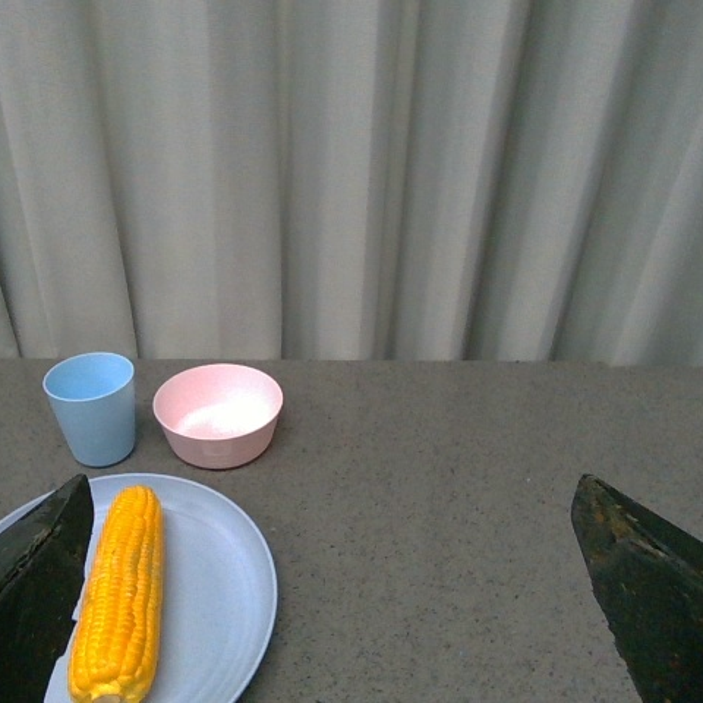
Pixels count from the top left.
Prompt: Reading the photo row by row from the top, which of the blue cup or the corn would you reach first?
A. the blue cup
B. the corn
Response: A.

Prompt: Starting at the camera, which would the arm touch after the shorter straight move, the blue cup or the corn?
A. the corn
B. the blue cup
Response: A.

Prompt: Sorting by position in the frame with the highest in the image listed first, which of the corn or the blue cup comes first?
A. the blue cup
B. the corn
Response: A.

